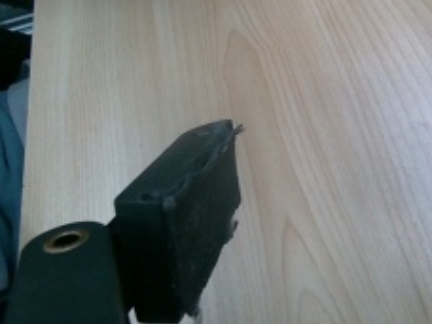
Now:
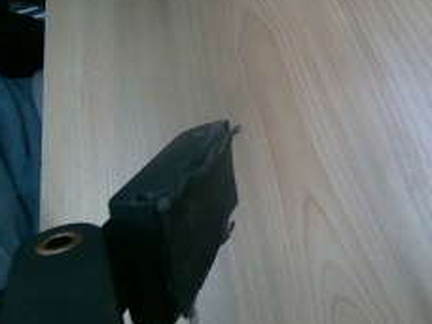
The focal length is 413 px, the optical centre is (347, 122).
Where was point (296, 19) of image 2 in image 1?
[281, 39]
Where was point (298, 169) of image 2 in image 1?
[278, 194]
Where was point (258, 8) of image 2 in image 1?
[244, 27]
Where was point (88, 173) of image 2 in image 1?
[68, 195]
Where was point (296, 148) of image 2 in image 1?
[277, 172]
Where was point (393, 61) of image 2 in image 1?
[376, 83]
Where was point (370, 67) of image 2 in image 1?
[353, 88]
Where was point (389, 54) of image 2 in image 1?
[373, 75]
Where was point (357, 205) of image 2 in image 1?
[336, 232]
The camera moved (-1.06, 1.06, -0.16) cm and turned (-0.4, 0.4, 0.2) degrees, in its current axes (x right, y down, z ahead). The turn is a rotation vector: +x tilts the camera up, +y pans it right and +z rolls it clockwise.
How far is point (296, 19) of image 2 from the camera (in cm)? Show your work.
Match in image 1: (281, 39)
Lens distortion: small
Without the rotation = (281, 39) rotated by (0.4, -0.4, -0.2) degrees = (278, 36)
Parallax in x = 278 - 296 = -18 px
Pixels from centre = 278 - 347 = -69 px
Depth = (focal length * move right - pixels from centre * move ahead) / parallax = (413 * (-1.06) - (-69) * (-0.16)) / (-18) = (-437.78 - 11.04) / (-18) = -448.82 / (-18) = 24.9 cm
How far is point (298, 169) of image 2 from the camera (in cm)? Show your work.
Match in image 1: (278, 194)
Lens distortion: small
Without the rotation = (278, 194) rotated by (0.4, -0.4, -0.2) degrees = (275, 191)
Parallax in x = 275 - 298 = -23 px
Pixels from centre = 275 - 347 = -72 px
Depth = (focal length * move right - pixels from centre * move ahead) / parallax = (413 * (-1.06) - (-72) * (-0.16)) / (-23) = (-437.78 - 11.52) / (-23) = -449.3 / (-23) = 19.5 cm
